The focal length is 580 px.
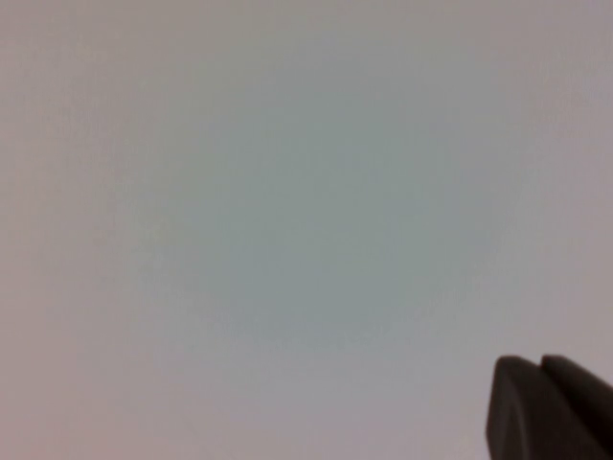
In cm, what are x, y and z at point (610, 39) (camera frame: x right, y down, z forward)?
(16.3, -10.8, 31.2)

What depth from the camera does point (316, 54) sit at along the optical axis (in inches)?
12.78

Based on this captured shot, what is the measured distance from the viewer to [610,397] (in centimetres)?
9.7

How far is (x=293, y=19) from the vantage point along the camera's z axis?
0.320 meters

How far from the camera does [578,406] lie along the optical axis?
0.315 ft

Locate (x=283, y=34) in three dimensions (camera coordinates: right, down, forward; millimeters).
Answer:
(-12, -115, 322)

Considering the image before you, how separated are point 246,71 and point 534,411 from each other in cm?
27.5

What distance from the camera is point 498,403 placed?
112mm

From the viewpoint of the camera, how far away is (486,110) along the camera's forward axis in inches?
12.89

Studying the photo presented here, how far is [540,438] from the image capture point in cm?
8.6

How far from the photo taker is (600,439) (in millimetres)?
91

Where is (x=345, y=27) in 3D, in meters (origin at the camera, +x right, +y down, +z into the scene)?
(0.022, -0.118, 0.321)

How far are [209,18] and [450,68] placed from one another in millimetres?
136

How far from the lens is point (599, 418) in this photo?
0.092 meters
